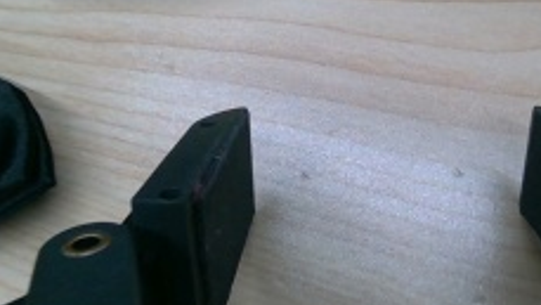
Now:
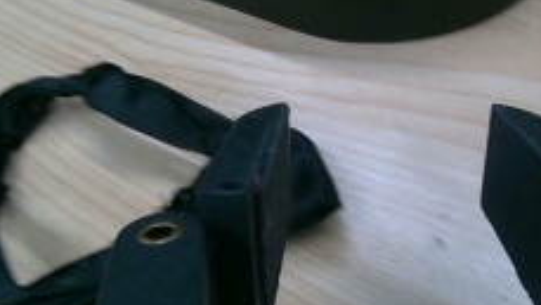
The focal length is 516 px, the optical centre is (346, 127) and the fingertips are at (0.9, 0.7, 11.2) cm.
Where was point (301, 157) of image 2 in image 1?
[3, 115]
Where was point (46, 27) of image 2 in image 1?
out of view
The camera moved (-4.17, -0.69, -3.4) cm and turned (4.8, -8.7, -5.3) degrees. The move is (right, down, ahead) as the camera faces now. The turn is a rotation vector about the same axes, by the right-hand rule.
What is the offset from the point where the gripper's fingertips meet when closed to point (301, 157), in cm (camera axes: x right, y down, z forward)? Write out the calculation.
Same point in image 1: (3, 115)
Lens distortion: small
Without the rotation = (3, 115) rotated by (-4.8, 8.7, 5.3) degrees = (107, 132)
Shift in x = 107 − 301 = -194 px
Pixels from centre = 107 − 346 = -239 px
Depth = (focal length × move right − pixels from centre × move ahead) ÷ shift = (516 × (-4.17) − (-239) × (-3.4)) ÷ (-194) = (-2151.72 − 812.6) ÷ (-194) = -2964.32 ÷ (-194) = 15.3 cm
Right of the camera = (x − centre x) × depth ÷ focal length = (301 − 346) × 15.3 ÷ 516 = -1.3 cm
Down from the camera = (y − centre y) × depth ÷ focal length = (157 − 127) × 15.3 ÷ 516 = 0.9 cm
Offset = (right, down, depth) − fingertips = (-1.3, 0.9, 15.3) − (0.9, 0.7, 11.2) = (-2.2, 0.2, 4.1) cm
Between the fingers? no
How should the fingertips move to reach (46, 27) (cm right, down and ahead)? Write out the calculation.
Same point in image 1: out of view, so can't triangulate
Estimated depth ≈ 21.9 cm
Right of the camera ≈ -12.9 cm
Down from the camera ≈ -4.3 cm
Offset = (right, down, depth) − fingertips = (-12.9, -4.3, 21.9) − (0.9, 0.7, 11.2) = (-13.8, -5.0, 10.7) cm
Between the fingers? no
